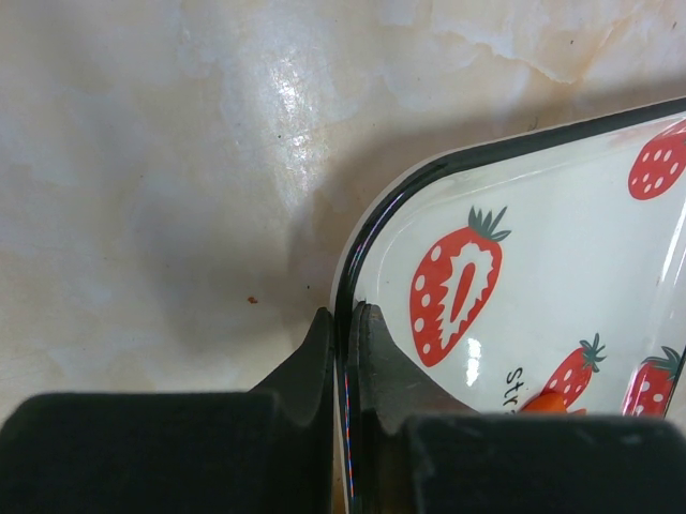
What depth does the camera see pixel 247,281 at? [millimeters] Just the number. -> 138
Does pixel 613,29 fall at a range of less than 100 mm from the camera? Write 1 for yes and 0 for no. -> 0
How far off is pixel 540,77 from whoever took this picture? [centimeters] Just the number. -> 16.6
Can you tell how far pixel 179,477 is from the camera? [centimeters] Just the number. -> 3.1
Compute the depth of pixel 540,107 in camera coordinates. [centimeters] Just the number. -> 17.1
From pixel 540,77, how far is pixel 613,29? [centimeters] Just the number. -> 4.1
